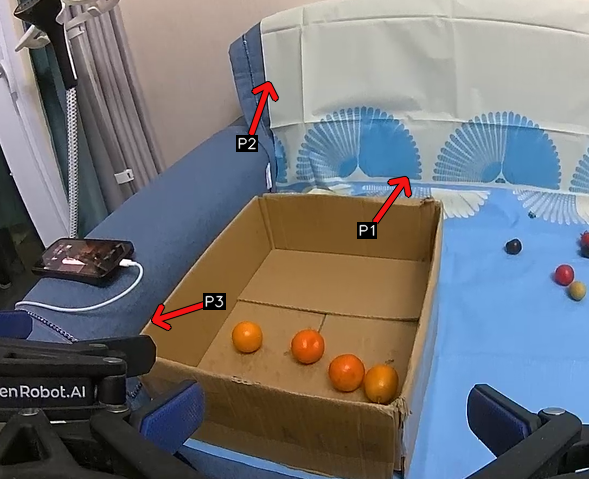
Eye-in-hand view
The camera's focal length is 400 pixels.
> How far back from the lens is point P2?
Roughly 851 mm
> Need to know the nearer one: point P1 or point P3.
Point P3
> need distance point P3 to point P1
Roughly 602 mm
